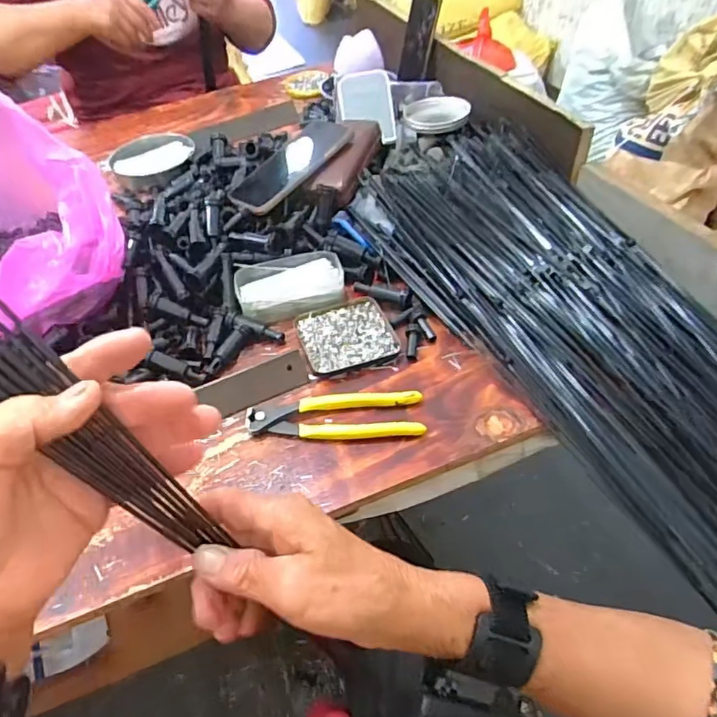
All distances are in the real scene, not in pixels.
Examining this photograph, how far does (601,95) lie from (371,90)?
1.275 m

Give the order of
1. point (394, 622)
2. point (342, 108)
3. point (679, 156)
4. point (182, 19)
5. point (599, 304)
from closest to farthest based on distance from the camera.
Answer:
point (394, 622) < point (599, 304) < point (342, 108) < point (182, 19) < point (679, 156)

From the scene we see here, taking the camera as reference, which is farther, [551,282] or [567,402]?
[551,282]

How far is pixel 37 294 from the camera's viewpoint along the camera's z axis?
0.528 metres

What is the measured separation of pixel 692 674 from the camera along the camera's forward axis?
0.265m

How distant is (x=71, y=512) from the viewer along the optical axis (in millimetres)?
253

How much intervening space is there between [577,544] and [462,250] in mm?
781

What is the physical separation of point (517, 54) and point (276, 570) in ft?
7.574

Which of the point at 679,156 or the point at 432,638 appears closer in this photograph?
the point at 432,638

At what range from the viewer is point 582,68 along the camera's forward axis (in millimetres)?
1745

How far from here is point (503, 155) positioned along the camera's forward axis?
0.688 meters

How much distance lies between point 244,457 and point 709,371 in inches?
16.71

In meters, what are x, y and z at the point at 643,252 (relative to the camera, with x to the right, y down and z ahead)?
(0.293, -0.106, 0.594)

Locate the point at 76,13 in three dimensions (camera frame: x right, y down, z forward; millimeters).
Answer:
(-466, -560, 957)

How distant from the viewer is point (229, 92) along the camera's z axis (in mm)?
1055

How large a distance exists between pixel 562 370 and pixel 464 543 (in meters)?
0.727

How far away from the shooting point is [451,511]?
117.4 cm

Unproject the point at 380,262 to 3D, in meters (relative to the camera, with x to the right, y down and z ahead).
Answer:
(0.024, -0.107, 0.650)

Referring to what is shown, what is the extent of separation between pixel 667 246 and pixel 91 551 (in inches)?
24.26

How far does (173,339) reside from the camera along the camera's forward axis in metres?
0.605

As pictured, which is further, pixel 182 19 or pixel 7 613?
pixel 182 19

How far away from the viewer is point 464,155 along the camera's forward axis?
2.257ft

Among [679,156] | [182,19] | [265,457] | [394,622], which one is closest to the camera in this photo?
[394,622]
